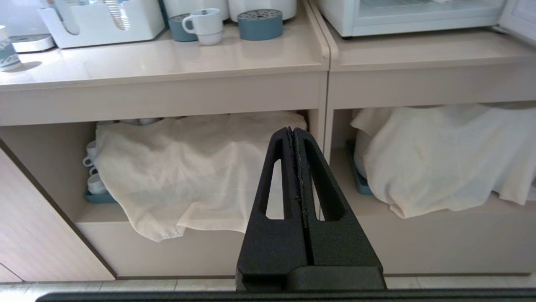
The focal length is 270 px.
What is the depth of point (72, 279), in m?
1.099
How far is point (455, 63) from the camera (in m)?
0.526
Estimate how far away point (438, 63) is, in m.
0.528
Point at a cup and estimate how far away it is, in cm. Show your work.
Location: (205, 18)
Edge pixels: (185, 31), (222, 24)
Size in the image = √((222 - 185)² + (31 - 24)²) = 38 px
Actual size ≈ 9.3 cm
Depth = focal length · actual size / size in the image = 270 · 9.3 / 38 = 66.1 cm
